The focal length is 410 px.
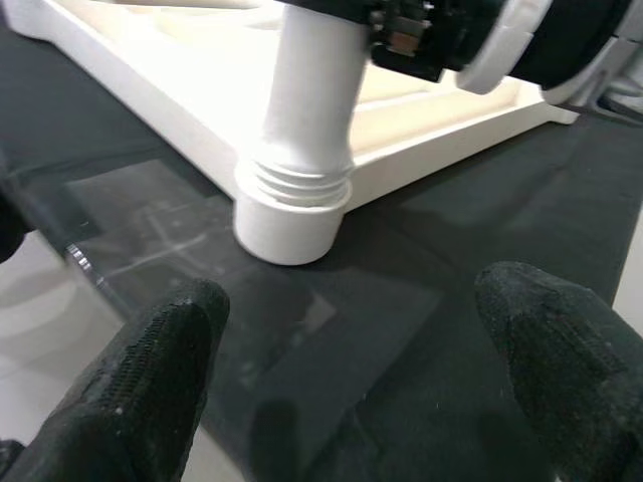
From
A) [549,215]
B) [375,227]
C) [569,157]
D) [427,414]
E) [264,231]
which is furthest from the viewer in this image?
[569,157]

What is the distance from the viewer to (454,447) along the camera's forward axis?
15.0 cm

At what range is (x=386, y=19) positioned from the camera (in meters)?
0.13

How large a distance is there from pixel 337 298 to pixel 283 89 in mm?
96

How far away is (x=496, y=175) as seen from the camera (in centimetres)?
34.3

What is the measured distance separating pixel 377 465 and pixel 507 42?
0.14 meters

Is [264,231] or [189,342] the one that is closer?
[189,342]

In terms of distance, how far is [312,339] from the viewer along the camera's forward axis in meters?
0.17

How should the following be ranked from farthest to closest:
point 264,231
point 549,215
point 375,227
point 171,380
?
point 549,215
point 375,227
point 264,231
point 171,380

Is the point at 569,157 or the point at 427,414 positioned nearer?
the point at 427,414

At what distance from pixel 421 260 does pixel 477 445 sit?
4.06 inches

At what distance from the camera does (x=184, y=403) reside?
0.07 m

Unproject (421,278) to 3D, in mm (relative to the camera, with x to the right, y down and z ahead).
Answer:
(50, 21, 220)

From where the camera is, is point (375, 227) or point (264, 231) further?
point (375, 227)

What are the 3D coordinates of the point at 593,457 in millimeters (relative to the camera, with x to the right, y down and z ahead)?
(41, 33, 63)

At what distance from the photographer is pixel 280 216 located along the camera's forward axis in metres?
0.19

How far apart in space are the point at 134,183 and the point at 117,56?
93 millimetres

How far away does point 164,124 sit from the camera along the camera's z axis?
0.812ft

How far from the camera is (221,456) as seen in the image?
0.462 ft

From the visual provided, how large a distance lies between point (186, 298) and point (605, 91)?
14.8 centimetres

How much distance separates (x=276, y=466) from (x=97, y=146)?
210 millimetres

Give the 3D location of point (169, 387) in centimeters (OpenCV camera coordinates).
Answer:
(-2.7, 2.5, 7.0)

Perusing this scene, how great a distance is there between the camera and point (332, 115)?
0.17m
